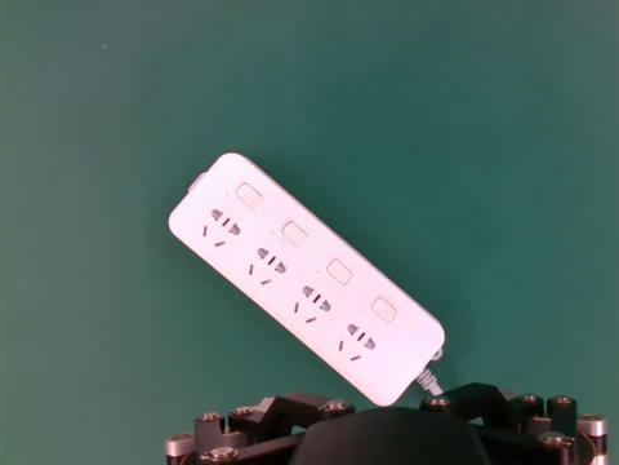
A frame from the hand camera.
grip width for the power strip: 7 cm.
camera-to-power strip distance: 42 cm.
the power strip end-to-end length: 21 cm.
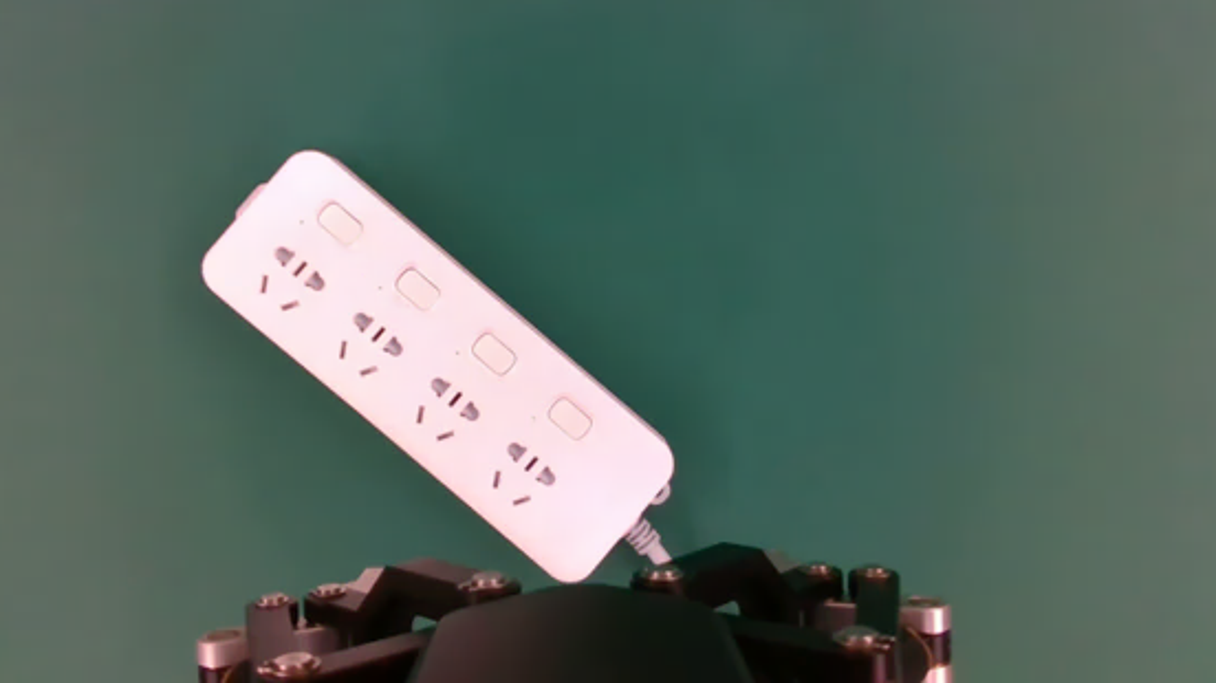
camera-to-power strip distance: 42 cm.
